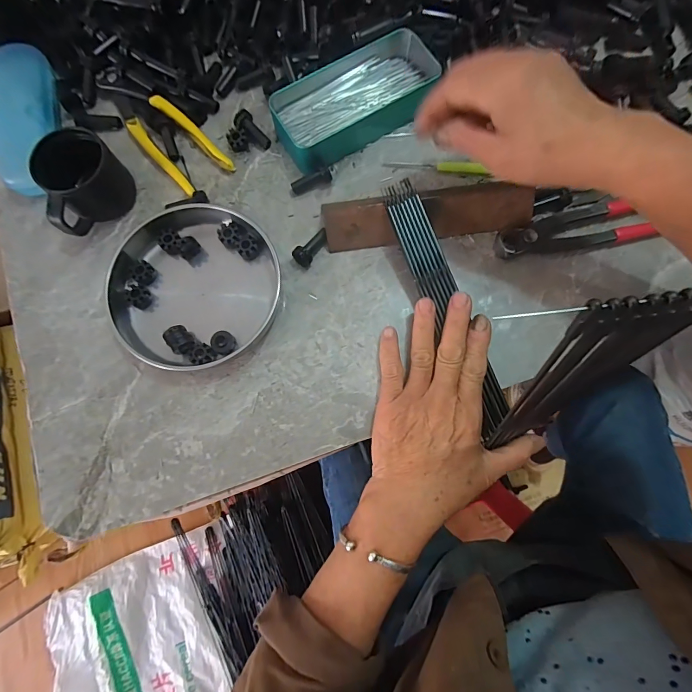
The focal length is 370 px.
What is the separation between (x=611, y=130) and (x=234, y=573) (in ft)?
3.71

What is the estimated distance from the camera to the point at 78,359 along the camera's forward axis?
31.8cm

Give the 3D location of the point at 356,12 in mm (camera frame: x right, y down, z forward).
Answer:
(11, -340, 376)

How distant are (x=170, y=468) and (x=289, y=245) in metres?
0.21

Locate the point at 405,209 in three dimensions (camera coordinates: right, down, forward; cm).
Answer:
(4.9, -11.3, 30.7)

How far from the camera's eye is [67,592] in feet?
3.27

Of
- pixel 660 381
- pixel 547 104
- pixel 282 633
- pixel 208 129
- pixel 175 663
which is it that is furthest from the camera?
pixel 175 663

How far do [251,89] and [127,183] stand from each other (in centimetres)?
15.6

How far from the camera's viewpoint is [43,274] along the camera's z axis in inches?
13.47

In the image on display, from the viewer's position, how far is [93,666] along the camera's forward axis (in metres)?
0.96

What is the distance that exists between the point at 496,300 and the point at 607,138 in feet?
0.44

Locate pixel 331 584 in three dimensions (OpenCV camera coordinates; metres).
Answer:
(-0.010, 0.166, 0.257)

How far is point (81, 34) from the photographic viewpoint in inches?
14.40

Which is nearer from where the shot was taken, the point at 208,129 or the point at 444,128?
the point at 444,128

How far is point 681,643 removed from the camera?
0.18 metres

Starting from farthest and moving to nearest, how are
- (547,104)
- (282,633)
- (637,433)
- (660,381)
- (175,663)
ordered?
(175,663), (660,381), (637,433), (282,633), (547,104)

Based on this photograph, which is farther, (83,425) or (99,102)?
(99,102)

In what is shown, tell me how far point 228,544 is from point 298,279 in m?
0.91

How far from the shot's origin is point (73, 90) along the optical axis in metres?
0.37

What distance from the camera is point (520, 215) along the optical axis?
0.33 metres

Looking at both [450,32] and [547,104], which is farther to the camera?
[450,32]

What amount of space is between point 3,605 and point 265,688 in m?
1.34

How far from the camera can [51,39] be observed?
1.190 feet
